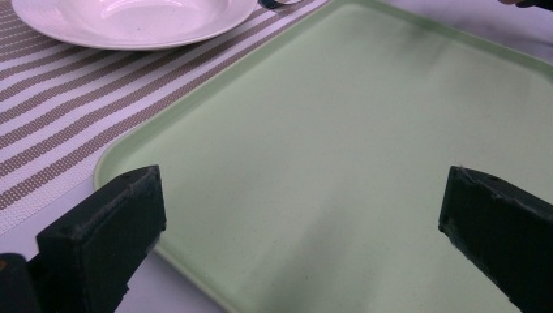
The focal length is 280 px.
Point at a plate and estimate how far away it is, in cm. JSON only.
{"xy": [106, 24], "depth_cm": 27.4}
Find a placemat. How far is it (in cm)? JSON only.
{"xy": [81, 93], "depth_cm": 22.2}
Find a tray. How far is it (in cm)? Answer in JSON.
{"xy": [305, 150], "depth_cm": 20.7}
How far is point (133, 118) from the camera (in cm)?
21.2
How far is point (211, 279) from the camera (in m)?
0.146
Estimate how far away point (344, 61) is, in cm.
28.3
